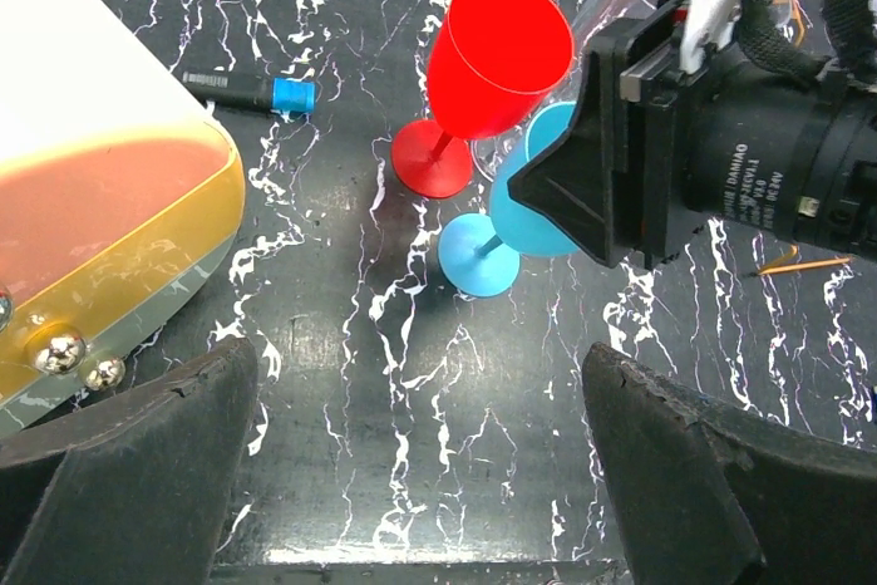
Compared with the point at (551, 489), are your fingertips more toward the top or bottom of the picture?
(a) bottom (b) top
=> b
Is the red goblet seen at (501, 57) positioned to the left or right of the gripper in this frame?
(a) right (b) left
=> a
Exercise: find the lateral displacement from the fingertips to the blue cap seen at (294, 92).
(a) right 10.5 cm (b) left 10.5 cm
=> b
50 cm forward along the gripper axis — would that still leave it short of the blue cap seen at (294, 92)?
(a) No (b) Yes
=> a
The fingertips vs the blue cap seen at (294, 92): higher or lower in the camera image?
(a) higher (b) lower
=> b
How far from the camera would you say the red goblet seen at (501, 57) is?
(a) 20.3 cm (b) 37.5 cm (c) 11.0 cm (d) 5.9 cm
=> b
